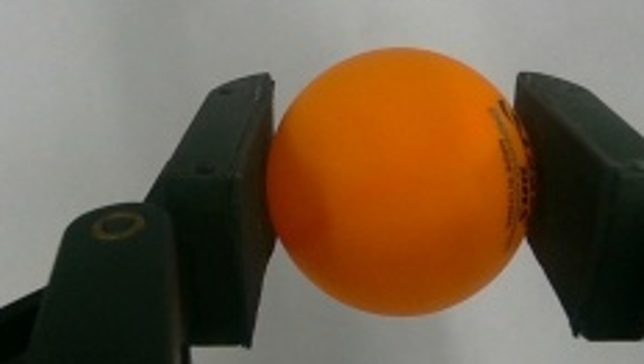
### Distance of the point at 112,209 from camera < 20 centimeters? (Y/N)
Y

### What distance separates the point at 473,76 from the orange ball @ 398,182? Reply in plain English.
It's about 2.3 centimeters.

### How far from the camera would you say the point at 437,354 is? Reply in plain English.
It's about 19.2 centimeters away.

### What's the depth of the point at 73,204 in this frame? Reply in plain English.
Approximately 20.8 centimeters.

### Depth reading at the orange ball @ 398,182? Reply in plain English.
About 8.5 centimeters.

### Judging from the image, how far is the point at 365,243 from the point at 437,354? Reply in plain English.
roughly 11.8 centimeters

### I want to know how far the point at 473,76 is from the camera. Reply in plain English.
9.4 centimeters.

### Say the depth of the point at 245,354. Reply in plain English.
I'd say 20.0 centimeters.

